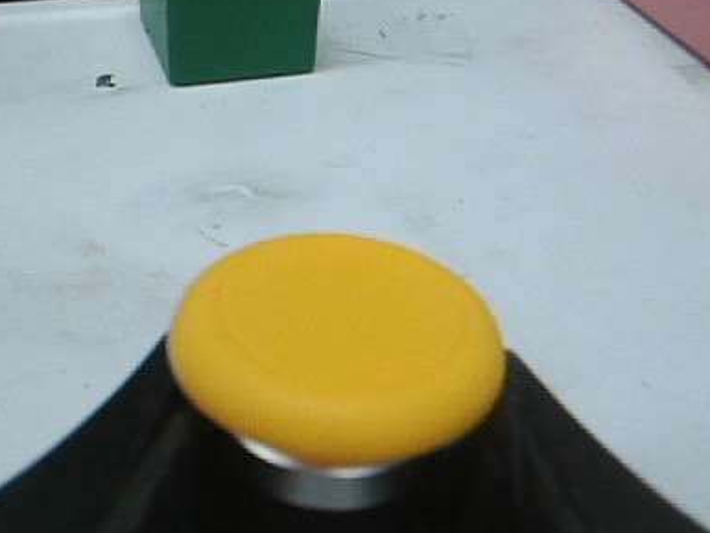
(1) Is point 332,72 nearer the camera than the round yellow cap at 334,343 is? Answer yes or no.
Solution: no
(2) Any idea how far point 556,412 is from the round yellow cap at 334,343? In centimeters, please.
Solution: 2.5 centimeters
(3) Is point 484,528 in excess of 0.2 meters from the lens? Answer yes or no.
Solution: no
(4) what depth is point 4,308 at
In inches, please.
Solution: 8.1 inches
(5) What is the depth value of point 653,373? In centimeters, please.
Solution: 21.3 centimeters
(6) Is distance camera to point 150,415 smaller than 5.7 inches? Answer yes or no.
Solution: yes
